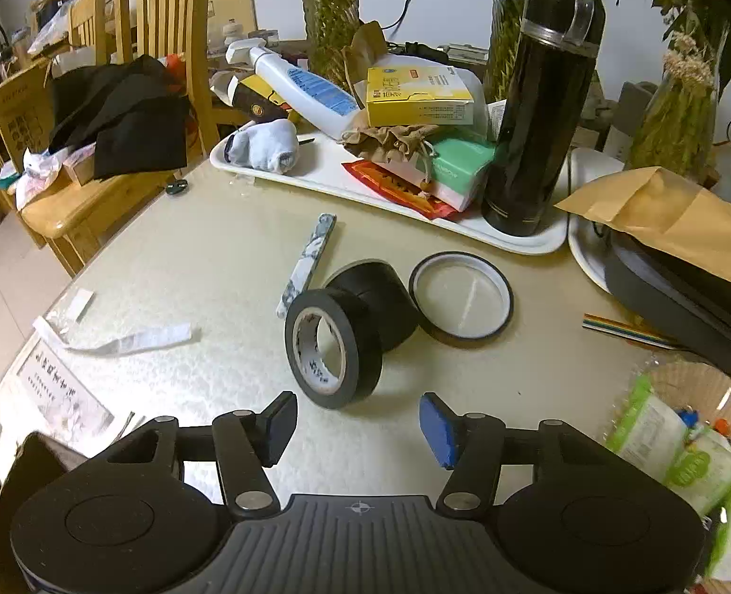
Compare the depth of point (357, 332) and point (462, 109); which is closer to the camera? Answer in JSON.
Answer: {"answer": "point (357, 332)"}
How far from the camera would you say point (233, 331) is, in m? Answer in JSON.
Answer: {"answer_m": 0.262}
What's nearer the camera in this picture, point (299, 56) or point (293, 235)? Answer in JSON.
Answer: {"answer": "point (293, 235)"}
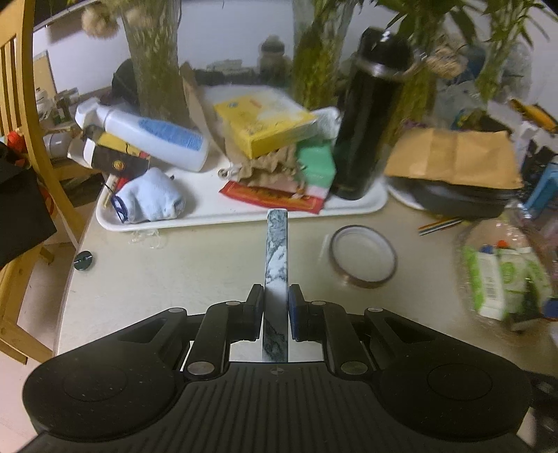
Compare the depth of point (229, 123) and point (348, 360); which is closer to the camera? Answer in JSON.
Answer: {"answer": "point (348, 360)"}
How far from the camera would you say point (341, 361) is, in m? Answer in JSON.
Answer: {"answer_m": 0.061}
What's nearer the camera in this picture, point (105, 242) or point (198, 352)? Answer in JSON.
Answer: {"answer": "point (198, 352)"}
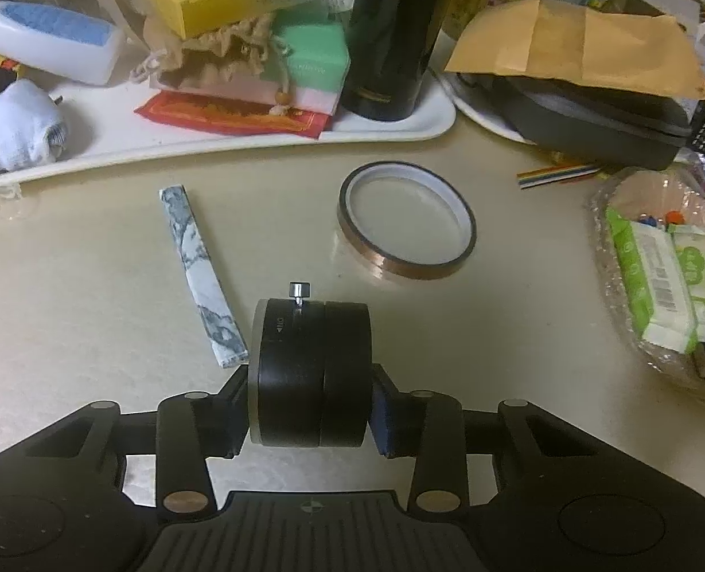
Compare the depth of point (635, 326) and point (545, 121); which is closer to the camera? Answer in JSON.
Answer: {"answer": "point (635, 326)"}
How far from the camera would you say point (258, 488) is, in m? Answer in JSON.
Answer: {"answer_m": 0.169}
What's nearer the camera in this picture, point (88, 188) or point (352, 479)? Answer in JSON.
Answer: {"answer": "point (352, 479)"}
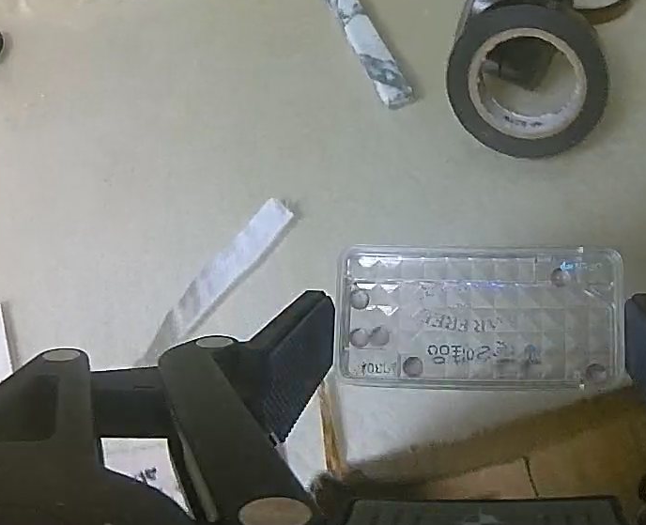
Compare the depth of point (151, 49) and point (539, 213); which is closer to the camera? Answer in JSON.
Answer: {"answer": "point (539, 213)"}
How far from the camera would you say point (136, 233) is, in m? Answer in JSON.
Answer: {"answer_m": 0.325}
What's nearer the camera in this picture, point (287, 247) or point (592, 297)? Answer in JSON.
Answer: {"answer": "point (592, 297)"}
